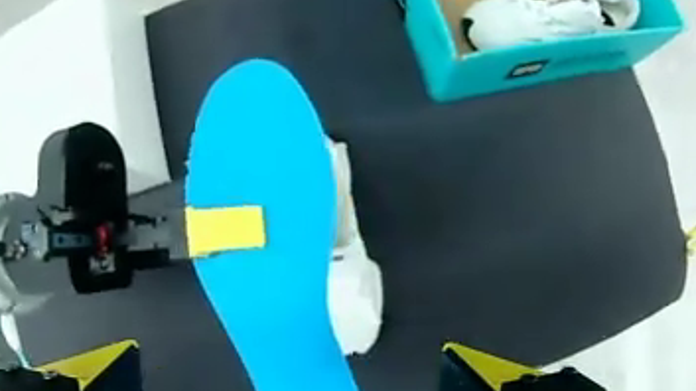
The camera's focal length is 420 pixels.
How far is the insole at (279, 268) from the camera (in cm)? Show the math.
Actual span: about 7.6 cm
Endpoints: (200, 279), (331, 262)
Span in the image = sqrt((331 - 200)^2 + (279 - 262)^2) = 132 px
Distance = focal length * actual span / span in the image = 420 * 7.6 / 132 = 24.2 cm
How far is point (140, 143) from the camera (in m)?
0.535
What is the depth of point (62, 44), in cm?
50.7
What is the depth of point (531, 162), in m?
0.526
